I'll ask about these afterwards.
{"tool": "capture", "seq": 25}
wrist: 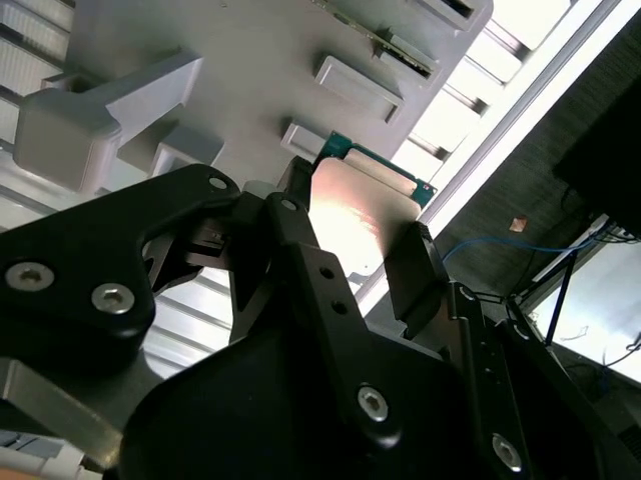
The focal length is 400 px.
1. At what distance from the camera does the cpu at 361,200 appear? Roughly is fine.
The cpu at 361,200 sits about 15 centimeters away.
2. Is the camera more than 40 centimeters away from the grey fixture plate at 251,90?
No
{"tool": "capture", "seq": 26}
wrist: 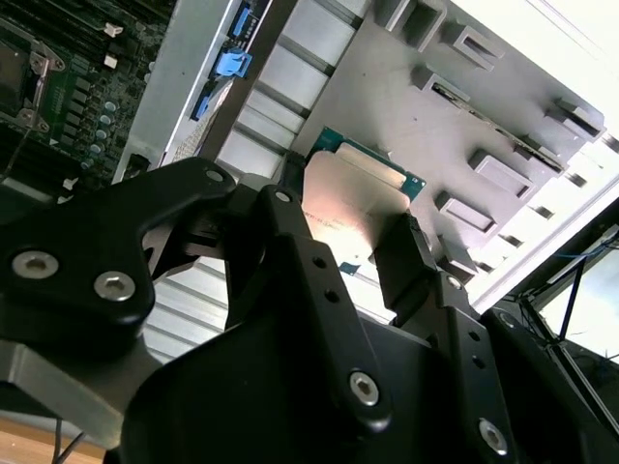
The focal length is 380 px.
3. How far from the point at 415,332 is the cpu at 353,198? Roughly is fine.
I'd say 6 centimeters.
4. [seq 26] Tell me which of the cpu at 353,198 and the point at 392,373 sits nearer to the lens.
The nearer one is the point at 392,373.
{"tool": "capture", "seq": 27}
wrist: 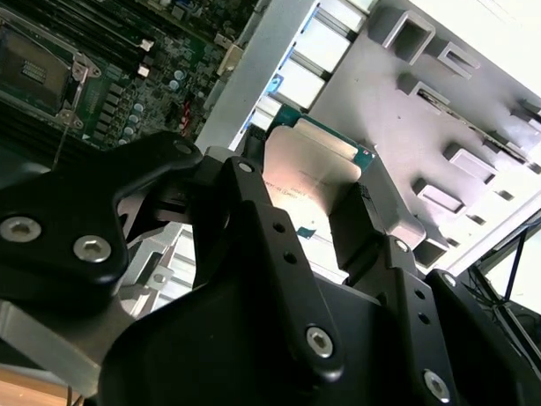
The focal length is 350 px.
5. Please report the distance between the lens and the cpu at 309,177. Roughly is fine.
Around 15 centimeters.
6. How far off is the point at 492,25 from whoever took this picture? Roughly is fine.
Around 29 centimeters.
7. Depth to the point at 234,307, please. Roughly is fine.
The point at 234,307 sits about 7 centimeters away.
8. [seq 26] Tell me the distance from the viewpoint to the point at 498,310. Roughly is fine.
About 11 centimeters from the camera.
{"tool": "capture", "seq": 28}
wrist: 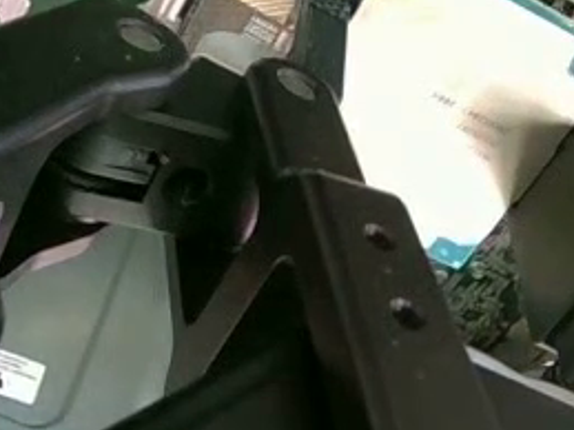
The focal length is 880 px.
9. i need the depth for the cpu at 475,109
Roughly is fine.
Roughly 15 centimeters.
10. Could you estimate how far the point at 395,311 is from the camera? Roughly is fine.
Roughly 8 centimeters from the viewpoint.
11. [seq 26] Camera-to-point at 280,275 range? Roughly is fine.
9 centimeters or so.
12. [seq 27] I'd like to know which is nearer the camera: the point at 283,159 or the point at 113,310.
The point at 113,310, by the look of it.
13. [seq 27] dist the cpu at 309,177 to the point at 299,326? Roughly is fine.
The distance is about 9 centimeters.
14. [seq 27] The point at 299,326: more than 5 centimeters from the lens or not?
Yes
